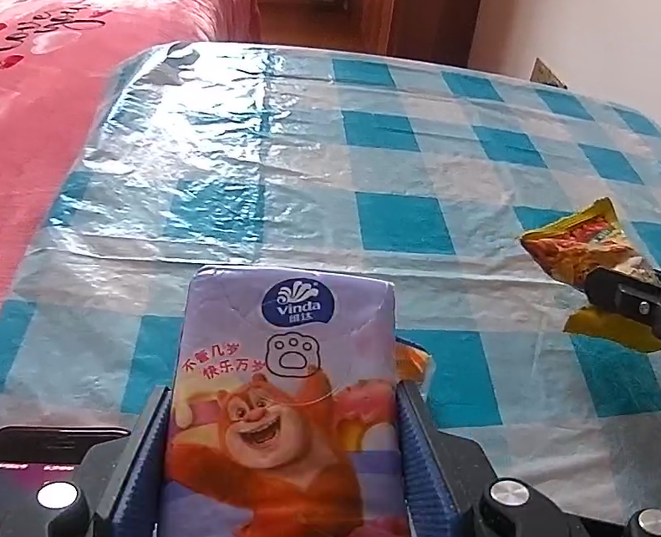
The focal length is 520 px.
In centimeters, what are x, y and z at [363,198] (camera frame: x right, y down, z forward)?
(2.1, -4.5, 32.9)

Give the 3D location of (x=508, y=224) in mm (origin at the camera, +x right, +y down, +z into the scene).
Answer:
(121, -30, 332)

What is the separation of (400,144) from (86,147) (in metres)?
0.233

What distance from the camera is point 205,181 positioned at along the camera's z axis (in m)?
0.319

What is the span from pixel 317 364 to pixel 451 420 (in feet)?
0.428

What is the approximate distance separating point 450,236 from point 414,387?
8.25 inches

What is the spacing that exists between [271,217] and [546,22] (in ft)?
4.072

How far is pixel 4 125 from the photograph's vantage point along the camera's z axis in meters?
0.542

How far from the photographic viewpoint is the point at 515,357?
0.824ft

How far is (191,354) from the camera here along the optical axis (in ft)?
0.364

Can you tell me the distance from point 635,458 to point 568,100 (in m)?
0.430

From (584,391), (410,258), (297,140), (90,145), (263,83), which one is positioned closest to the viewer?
(584,391)

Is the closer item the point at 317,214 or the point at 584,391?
the point at 584,391

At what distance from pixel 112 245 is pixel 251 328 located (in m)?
0.184

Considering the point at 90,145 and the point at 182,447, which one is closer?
the point at 182,447

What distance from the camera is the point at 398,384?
11.8 centimetres

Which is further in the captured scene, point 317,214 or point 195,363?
point 317,214

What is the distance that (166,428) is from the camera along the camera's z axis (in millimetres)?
103

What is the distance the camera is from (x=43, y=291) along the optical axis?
234 millimetres

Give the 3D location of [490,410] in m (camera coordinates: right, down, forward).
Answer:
(0.076, 0.066, 0.227)

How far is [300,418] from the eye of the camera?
0.106 metres

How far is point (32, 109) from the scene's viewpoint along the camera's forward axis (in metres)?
0.568

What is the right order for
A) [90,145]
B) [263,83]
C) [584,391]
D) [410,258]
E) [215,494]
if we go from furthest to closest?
1. [263,83]
2. [90,145]
3. [410,258]
4. [584,391]
5. [215,494]
